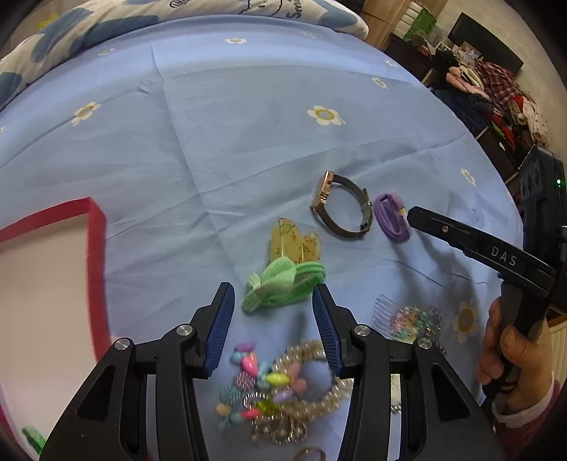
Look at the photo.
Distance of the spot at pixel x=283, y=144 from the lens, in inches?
Roughly 8.2 in
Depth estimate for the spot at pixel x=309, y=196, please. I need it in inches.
Roughly 7.3 in
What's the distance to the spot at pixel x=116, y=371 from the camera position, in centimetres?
Roughly 4.9 cm
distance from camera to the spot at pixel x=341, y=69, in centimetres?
Roughly 36.0 cm
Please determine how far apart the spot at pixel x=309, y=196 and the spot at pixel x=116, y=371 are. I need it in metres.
Roughly 0.180 m
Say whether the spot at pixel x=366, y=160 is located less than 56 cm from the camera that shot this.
Yep
